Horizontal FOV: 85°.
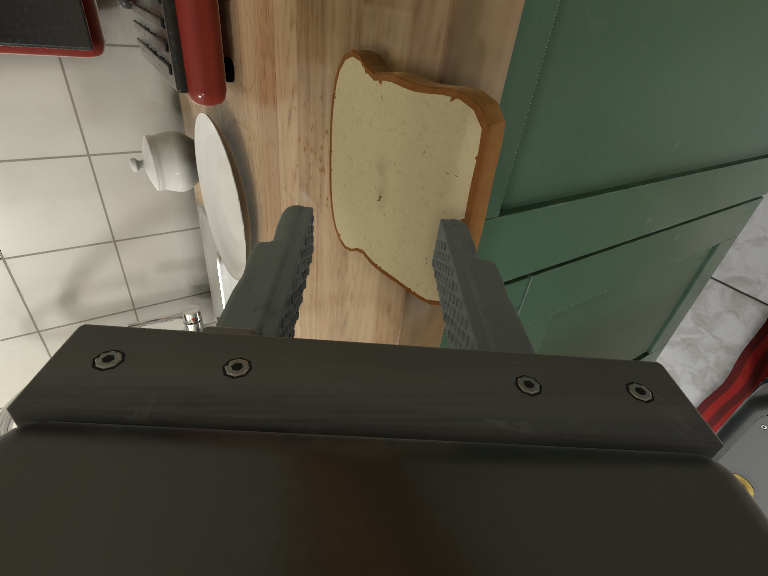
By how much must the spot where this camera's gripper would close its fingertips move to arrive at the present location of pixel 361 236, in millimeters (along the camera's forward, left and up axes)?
(81, 10, 10)

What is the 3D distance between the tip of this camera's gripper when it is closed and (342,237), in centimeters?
10.5

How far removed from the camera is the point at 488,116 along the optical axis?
15.7 centimetres

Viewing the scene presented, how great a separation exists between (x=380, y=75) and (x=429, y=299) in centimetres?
10.8

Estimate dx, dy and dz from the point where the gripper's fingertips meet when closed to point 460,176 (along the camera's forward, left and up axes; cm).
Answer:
(1.0, -3.5, 2.6)

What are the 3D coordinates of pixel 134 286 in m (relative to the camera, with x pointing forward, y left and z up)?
(0.788, 0.470, 0.003)

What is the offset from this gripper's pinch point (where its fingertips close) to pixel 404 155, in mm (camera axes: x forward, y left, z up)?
(28, -13, 40)

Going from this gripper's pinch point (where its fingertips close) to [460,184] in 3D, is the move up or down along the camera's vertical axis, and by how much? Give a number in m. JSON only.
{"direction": "up", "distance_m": 0.023}

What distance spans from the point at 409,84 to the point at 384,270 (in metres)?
0.09

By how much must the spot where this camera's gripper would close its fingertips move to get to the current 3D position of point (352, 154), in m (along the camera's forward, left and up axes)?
(0.067, 0.014, 0.053)

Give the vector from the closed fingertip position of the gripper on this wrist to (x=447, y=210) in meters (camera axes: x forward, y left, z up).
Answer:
(0.021, -0.031, 0.014)

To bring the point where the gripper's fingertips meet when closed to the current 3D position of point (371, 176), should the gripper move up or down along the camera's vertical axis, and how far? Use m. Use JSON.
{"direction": "up", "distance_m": 0.038}

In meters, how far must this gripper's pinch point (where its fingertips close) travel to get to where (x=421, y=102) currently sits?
0.06

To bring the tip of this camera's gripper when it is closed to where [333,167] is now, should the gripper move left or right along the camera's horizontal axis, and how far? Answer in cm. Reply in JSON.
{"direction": "left", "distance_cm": 2.7}

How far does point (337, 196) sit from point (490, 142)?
0.12 meters

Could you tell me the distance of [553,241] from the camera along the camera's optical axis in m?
0.38

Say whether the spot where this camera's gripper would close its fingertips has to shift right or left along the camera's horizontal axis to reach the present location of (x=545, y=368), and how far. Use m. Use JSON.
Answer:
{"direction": "right", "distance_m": 0.034}

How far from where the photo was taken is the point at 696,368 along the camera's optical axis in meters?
0.97

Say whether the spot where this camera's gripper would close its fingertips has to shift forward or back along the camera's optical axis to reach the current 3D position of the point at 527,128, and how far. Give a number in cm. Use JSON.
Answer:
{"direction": "forward", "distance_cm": 13.2}

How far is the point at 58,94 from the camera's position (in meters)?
0.58
